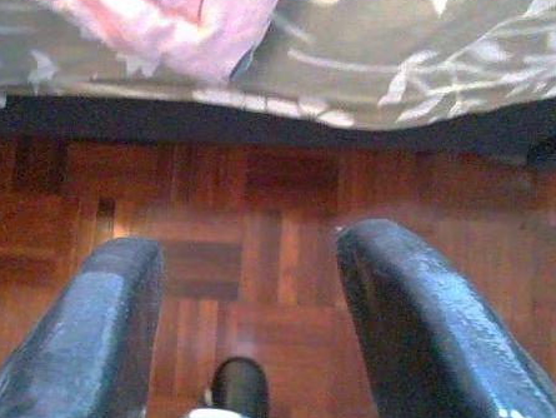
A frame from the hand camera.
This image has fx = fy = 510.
<question>How much distance separates the camera from pixel (336,5)?</question>
<answer>Roughly 0.335 metres from the viewpoint.</answer>
<question>Tell me the distance between the camera and pixel (294,344).</question>
<answer>0.674 metres, roughly.</answer>
<question>What's the range from the camera to pixel (409,174)?</question>
<answer>0.715 metres.</answer>
<question>which one is more distant pixel (376,100) or pixel (371,329)</question>
<answer>Pixel (376,100) lies farther out.</answer>
<question>How far from the camera would you say pixel (364,229) is?</question>
<answer>0.095 metres, roughly.</answer>
<question>Checking: how far is pixel (409,174) from pixel (376,100)?</question>
<answer>Straight line: 0.288 metres.</answer>
<question>How far into the scene is pixel (474,13), counting from the camera?</question>
<answer>It's 0.355 metres away.</answer>
